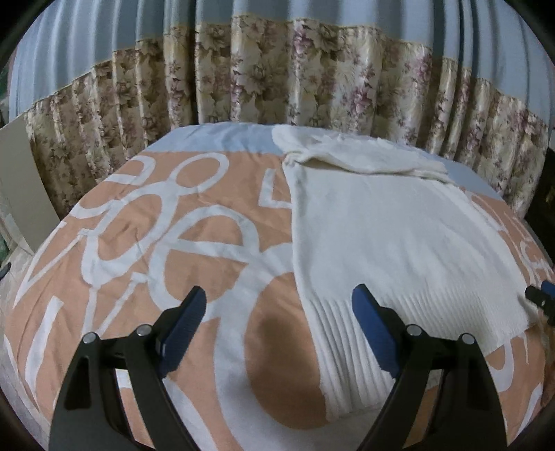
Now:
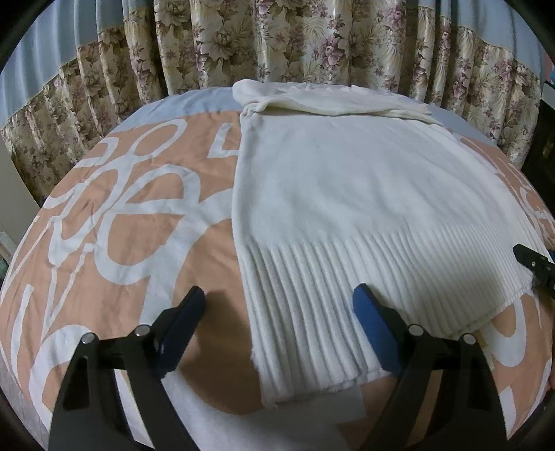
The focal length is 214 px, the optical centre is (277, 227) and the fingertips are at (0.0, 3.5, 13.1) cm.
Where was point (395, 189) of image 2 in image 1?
[418, 252]
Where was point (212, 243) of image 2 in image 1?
[278, 293]
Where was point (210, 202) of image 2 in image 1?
[270, 253]
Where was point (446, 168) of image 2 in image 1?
[458, 230]
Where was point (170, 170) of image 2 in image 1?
[223, 212]
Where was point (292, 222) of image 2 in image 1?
[343, 280]
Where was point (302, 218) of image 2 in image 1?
[351, 277]
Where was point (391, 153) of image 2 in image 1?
[415, 218]
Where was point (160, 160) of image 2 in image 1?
[209, 197]
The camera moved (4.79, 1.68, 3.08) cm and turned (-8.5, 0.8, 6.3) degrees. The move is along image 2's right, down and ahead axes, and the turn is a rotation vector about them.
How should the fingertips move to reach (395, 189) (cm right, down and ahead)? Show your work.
Match in image 1: (418, 252)
Lens distortion: too large to triangulate
Depth by eye ≈ 17.2 cm
Right of the camera ≈ 10.8 cm
Down from the camera ≈ -3.5 cm
From the fingertips = (right, down, depth) − fingertips = (10.8, -3.5, 17.2) − (0.0, 3.5, 13.1) = (10.8, -7.0, 4.1) cm
If I closed now, would that point be between the fingertips? no
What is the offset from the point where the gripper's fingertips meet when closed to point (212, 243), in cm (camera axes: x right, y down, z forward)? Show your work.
Match in image 1: (278, 293)
Lens distortion: small
Without the rotation = (278, 293) rotated by (8.5, -0.8, -6.3) degrees = (280, 259)
Parallax in x = 280 − 212 = 68 px
Pixels from centre = 280 − 277 = 3 px
Depth = (focal length × move right − pixels from centre × move ahead) ÷ parallax = (214 × 4.79 − 3 × 3.08) ÷ 68 = (1025.06 − 9.24) ÷ 68 = 1015.82 ÷ 68 = 14.9 cm
Right of the camera ≈ -4.7 cm
Down from the camera ≈ 1.2 cm
From the fingertips = (right, down, depth) − fingertips = (-4.7, 1.2, 14.9) − (0.0, 3.5, 13.1) = (-4.7, -2.3, 1.8) cm
If I closed now, would that point be between the fingertips? no
